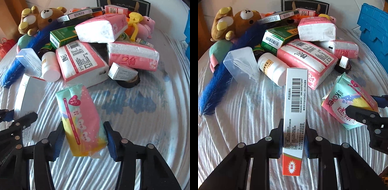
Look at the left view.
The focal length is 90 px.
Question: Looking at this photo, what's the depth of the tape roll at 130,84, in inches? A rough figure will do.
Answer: That's 7 in.

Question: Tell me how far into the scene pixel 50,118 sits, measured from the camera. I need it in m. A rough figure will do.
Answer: Looks like 0.17 m.

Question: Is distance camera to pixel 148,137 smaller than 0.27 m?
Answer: yes

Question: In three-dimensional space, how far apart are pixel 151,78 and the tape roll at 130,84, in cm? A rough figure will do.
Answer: My estimate is 8 cm.

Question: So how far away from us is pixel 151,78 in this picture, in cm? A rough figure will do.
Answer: It's 20 cm away.

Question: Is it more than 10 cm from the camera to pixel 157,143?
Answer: yes

